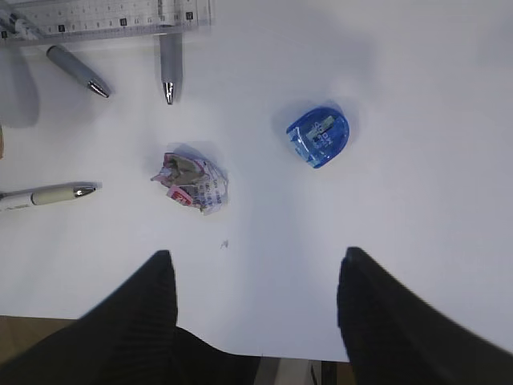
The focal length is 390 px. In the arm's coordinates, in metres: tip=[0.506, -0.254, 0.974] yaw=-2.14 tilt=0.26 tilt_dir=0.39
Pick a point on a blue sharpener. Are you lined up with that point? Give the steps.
Blue sharpener: pixel (320, 135)
Spot straight below the gripper: (299, 150)
Error right in the image ~ 0.014 m
Error up in the image ~ 0.011 m
Image right, in the arm's axes = (cos(yaw), sin(yaw)) = (cos(-2.14), sin(-2.14)) = (-0.539, -0.842)
Image up, in the arm's axes = (-sin(yaw), cos(yaw)) = (0.842, -0.539)
Move = error right * image right + error up * image up = 0.014 * (-0.539, -0.842) + 0.011 * (0.842, -0.539) = (0.002, -0.018) m
New position = tip + move = (0.506, -0.254) + (0.002, -0.018) = (0.508, -0.272) m
Distance to move = sqrt(0.002**2 + (-0.018)**2) = 0.018 m
Lined up (within 0.02 m)? 0.018 < 0.02, so yes
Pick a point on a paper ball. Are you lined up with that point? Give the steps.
Paper ball: pixel (191, 181)
Spot straight below the gripper: (299, 150)
Error right in the image ~ -0.079 m
Error up in the image ~ -0.025 m
Image right, in the arm's axes = (cos(yaw), sin(yaw)) = (cos(-2.14), sin(-2.14)) = (-0.539, -0.842)
Image up, in the arm's axes = (-sin(yaw), cos(yaw)) = (0.842, -0.539)
Move = error right * image right + error up * image up = -0.079 * (-0.539, -0.842) + (-0.025) * (0.842, -0.539) = (0.022, 0.080) m
New position = tip + move = (0.506, -0.254) + (0.022, 0.080) = (0.528, -0.174) m
Distance to move = sqrt(0.022**2 + 0.080**2) = 0.083 m
Lined up (within 0.02 m)? 0.083 >= 0.02, so no
